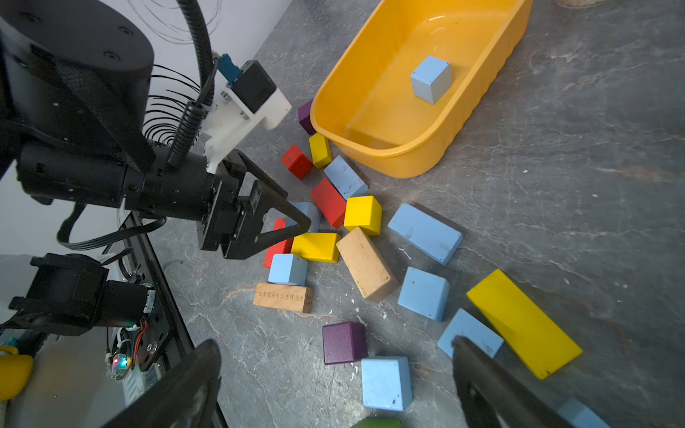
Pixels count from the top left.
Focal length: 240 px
Width of the purple cube near column 343, row 342 please. About 3.8 cm.
Measure the purple cube near column 343, row 342 to the blue cube near column 386, row 383, straight line. About 4.2 cm.
The blue cube near column 386, row 383 — depth? About 17.5 cm.
